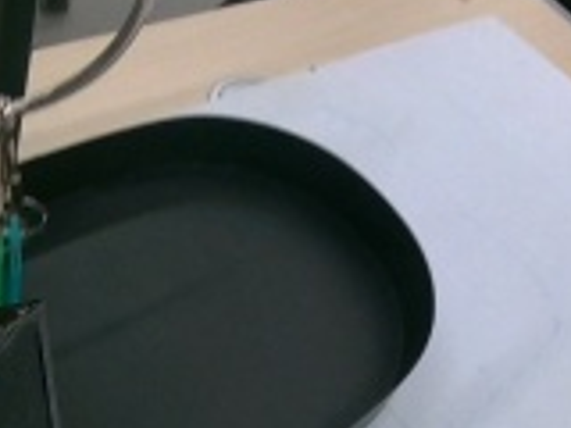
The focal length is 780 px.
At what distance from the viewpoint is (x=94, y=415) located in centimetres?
27.2

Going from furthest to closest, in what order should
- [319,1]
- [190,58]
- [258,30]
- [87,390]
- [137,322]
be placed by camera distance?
[319,1] → [258,30] → [190,58] → [137,322] → [87,390]

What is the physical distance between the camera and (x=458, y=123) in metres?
0.467

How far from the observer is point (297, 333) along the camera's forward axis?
12.71 inches

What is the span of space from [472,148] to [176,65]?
17.6 centimetres

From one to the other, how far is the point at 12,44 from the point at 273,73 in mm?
246

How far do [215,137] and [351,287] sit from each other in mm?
91

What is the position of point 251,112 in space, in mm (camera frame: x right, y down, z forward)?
(-17, -52, 411)

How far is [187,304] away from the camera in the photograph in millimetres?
316

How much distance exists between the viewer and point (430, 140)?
1.460ft

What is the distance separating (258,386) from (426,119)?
222 millimetres

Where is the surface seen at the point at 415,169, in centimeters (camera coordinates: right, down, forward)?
(7.2, -2.4, 42.4)

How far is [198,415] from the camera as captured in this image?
0.283 metres

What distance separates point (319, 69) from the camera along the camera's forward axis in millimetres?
457

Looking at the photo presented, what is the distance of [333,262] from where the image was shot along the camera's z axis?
14.07 inches

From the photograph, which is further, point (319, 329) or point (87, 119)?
point (87, 119)

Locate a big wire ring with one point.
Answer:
(130,33)

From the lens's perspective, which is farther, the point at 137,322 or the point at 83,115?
the point at 83,115
